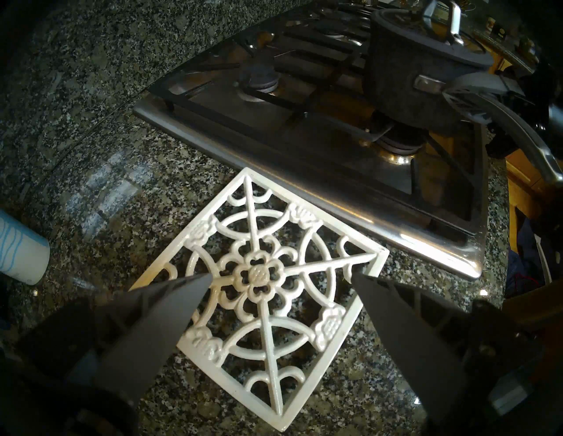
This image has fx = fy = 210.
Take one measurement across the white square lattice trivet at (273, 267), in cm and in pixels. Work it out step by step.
Actual size ≈ 17.1 cm
Edges: (201, 369), (317, 207)
Size in pixels = √((317 - 201)² + (369 - 207)²) = 199 px
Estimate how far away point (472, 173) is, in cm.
21.9
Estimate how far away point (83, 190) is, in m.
0.245
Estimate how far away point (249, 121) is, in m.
0.274
